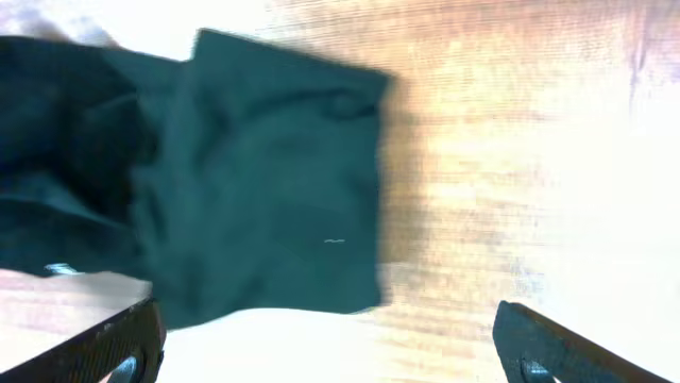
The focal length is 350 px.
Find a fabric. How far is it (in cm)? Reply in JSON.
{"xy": [189, 179], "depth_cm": 24.6}
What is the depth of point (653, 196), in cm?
18.4
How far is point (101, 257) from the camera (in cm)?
27.5
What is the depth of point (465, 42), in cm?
19.5
